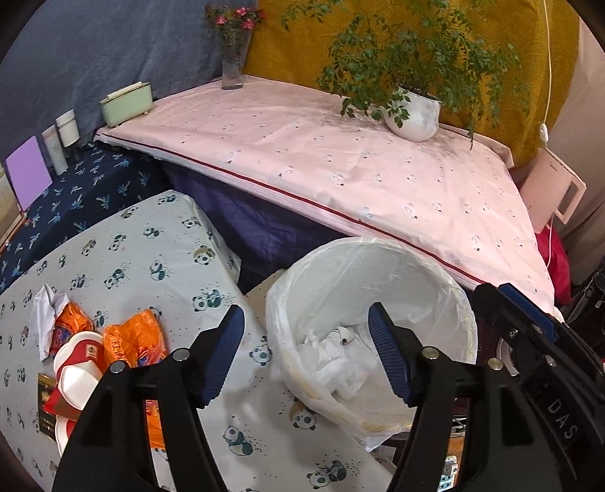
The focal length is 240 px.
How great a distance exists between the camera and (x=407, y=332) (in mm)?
89

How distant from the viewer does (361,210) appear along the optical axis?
0.33 metres

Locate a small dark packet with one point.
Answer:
(47,395)

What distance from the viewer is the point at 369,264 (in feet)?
1.15

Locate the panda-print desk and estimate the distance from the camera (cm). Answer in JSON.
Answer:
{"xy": [123, 260], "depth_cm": 27.8}

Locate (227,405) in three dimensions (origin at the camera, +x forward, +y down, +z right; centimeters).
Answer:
(18.3, 15.3, -7.2)

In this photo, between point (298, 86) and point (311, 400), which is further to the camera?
point (298, 86)

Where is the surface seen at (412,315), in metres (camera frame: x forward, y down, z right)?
(0.344, 0.113, 0.177)

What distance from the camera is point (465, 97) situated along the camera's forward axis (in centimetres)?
36.4

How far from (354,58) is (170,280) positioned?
60.9cm

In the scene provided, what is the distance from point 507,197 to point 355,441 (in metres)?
0.65

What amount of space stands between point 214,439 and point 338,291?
0.955 feet

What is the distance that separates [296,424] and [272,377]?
5.4 cm

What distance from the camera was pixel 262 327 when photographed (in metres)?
0.25

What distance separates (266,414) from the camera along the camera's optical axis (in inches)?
7.13

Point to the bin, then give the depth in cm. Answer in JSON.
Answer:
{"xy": [381, 264], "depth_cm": 34.5}

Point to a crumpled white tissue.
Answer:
(41, 314)

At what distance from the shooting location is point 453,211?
0.36 meters

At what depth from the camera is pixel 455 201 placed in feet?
1.28

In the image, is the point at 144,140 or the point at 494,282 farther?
the point at 144,140

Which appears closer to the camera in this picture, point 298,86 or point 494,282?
point 494,282
